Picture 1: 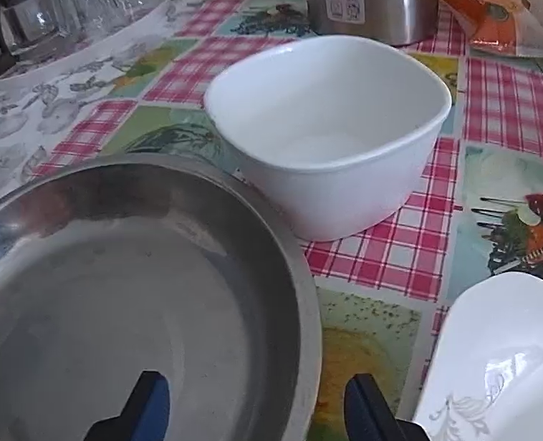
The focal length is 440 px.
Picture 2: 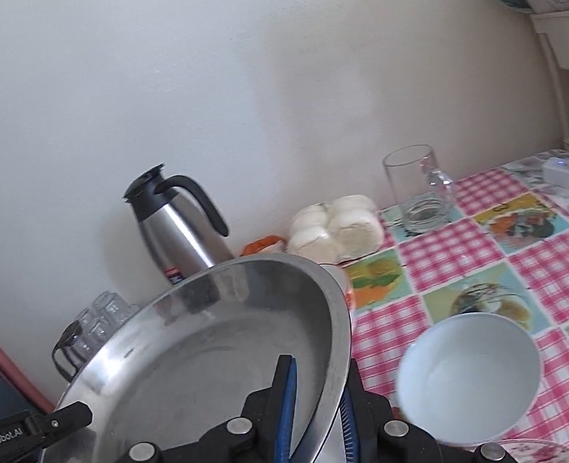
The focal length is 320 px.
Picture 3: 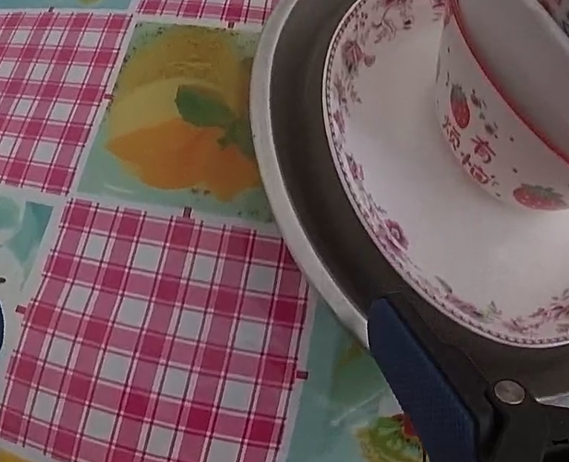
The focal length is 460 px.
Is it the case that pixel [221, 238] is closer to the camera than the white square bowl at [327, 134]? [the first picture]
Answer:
yes
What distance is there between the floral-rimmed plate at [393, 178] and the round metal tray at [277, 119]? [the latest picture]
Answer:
approx. 0.055 m
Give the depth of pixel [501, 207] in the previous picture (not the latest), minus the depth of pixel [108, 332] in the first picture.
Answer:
0.202 m
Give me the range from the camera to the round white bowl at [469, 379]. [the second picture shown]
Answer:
approx. 0.204 m
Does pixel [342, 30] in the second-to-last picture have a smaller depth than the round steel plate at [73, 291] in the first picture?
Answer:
no
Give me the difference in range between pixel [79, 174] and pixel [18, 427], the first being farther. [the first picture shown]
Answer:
approx. 0.072 m
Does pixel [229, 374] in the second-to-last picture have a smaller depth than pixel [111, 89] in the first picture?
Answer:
yes
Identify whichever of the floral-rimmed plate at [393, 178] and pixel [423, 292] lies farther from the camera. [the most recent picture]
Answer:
the floral-rimmed plate at [393, 178]
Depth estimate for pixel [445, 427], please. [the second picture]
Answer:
approx. 0.179 m
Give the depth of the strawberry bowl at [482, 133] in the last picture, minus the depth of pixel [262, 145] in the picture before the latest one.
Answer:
-0.441 m
